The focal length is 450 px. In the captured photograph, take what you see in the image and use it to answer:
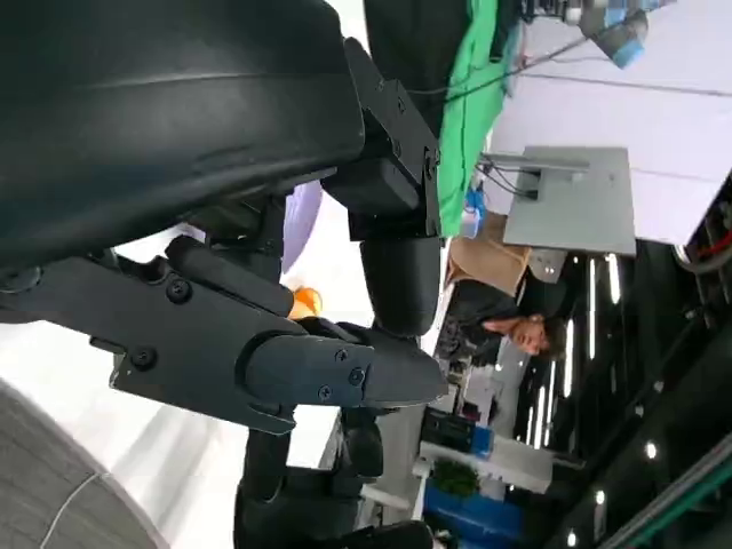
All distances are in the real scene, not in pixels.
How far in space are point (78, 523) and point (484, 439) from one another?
5325 millimetres

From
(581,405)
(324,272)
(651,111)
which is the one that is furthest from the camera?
(581,405)

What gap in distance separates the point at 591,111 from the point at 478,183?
29.37 inches

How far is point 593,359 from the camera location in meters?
5.212

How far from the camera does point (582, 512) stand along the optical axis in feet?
15.096

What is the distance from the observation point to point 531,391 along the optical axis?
5.784m

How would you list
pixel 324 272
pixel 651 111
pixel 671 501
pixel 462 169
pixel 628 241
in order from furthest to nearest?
pixel 671 501 > pixel 651 111 > pixel 628 241 > pixel 462 169 > pixel 324 272

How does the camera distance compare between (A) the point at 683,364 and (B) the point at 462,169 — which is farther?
(A) the point at 683,364

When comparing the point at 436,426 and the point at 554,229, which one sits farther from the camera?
the point at 436,426

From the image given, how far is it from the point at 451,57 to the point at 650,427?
400.1cm

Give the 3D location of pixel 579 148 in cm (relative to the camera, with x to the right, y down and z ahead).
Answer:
(71.5, -44.4, 154.5)

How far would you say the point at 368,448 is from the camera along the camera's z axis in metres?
0.275

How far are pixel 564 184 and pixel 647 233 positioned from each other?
1148mm

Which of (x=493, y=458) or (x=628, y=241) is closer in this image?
(x=628, y=241)

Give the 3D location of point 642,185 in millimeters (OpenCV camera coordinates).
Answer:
(1286, -432, 2125)

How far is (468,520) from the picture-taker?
5568 millimetres

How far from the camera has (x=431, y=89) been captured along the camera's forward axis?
2.631 ft

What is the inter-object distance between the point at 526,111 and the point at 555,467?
16.002 ft

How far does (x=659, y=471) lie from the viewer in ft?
11.268

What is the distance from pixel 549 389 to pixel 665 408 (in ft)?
7.059

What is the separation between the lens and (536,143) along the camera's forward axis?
7.178 feet

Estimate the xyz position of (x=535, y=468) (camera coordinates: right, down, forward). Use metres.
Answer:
(2.040, 2.402, 5.570)

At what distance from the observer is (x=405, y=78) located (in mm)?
799
